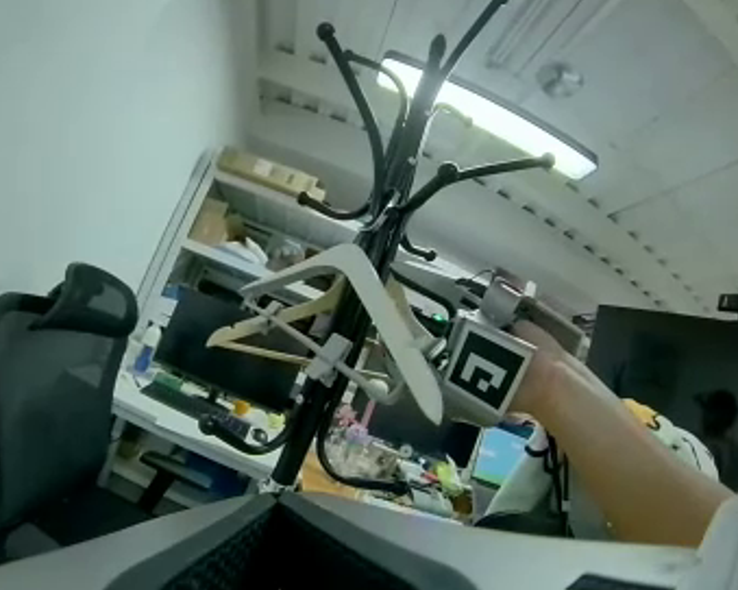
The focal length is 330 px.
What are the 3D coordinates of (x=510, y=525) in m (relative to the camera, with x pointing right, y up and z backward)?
(0.255, -0.372, -0.480)

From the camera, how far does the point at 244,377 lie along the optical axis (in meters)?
1.292

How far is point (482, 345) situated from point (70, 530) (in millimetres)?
1007

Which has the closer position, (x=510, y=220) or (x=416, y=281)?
(x=416, y=281)

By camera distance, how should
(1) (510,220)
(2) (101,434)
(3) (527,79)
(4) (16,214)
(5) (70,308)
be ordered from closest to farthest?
(4) (16,214)
(5) (70,308)
(2) (101,434)
(3) (527,79)
(1) (510,220)

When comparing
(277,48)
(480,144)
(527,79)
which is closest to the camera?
(527,79)

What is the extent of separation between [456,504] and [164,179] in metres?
1.874

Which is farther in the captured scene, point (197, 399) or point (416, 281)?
point (197, 399)

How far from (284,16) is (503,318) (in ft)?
7.568

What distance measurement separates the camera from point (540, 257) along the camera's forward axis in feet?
9.414

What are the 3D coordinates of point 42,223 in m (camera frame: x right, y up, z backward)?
(-0.672, 0.172, -0.472)

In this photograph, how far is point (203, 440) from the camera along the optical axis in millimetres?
890

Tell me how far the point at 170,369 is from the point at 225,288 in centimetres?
105.9

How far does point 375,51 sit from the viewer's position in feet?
6.003

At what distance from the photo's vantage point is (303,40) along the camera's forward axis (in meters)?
1.847

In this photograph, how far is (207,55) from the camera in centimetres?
117.0

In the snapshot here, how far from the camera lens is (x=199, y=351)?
124.3 cm

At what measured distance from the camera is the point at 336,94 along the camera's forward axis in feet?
6.776

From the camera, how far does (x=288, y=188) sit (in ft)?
5.405

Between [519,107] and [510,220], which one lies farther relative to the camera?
[510,220]

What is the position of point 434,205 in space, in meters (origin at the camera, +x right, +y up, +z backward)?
(0.530, 0.706, -2.655)

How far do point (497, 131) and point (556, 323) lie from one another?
1.643 m

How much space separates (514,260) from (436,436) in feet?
6.602
